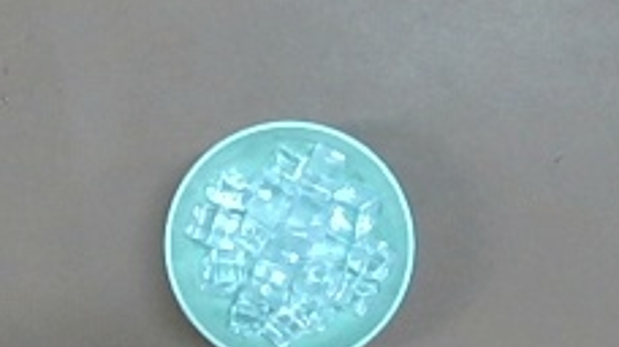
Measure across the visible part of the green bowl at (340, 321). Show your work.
Physical size ≈ 13.5 cm
Edge pixels: (166, 245), (414, 245)
Size in the image = 414 - 166 = 248 px
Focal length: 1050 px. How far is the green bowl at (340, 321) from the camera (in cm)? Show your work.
Distance from the camera = focal length * physical size / size in the image = 1050 * 13.5 / 248 = 57.2 cm
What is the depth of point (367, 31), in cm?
59.9
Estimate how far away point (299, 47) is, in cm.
60.1
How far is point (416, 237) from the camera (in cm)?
61.7
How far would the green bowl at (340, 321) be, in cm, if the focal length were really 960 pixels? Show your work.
Distance from the camera = focal length * physical size / size in the image = 960 * 13.5 / 248 = 52.3 cm
